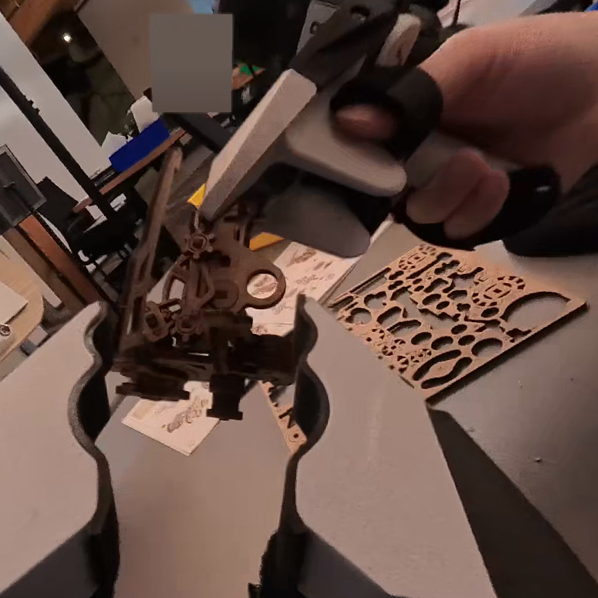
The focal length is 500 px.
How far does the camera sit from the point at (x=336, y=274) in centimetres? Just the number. 49.0
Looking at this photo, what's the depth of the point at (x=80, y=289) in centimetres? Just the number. 262.2
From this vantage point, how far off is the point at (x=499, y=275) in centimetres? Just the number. 36.3
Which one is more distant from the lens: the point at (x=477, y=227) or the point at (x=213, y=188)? point at (x=477, y=227)
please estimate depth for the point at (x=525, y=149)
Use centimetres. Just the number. 24.7
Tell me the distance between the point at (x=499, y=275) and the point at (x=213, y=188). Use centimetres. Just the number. 24.9
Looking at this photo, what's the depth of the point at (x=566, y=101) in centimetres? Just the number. 24.1
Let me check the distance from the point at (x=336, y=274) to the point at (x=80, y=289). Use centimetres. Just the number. 247.8
